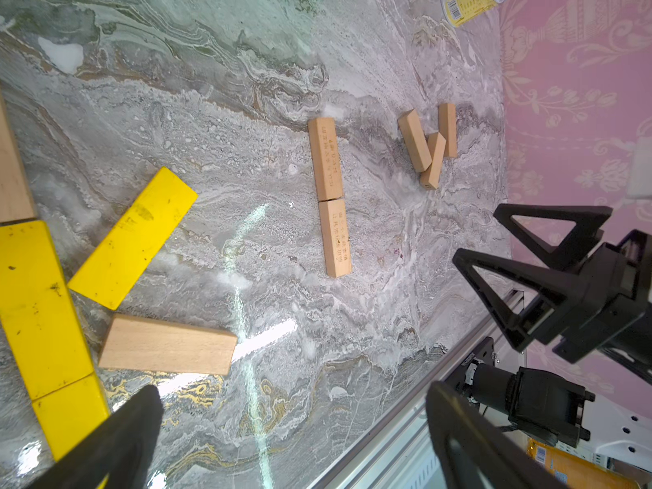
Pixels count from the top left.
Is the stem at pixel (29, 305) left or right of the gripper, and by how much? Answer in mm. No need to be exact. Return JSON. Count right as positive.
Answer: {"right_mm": -144}
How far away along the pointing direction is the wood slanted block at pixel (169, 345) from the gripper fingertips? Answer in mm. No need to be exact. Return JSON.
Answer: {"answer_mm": 78}
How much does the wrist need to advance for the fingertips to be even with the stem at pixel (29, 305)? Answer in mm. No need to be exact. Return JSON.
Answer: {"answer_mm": 56}
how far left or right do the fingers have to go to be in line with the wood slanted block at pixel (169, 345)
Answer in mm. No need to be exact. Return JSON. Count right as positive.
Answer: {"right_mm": -87}
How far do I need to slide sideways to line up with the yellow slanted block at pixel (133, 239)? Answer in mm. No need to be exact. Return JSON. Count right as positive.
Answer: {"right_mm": -104}
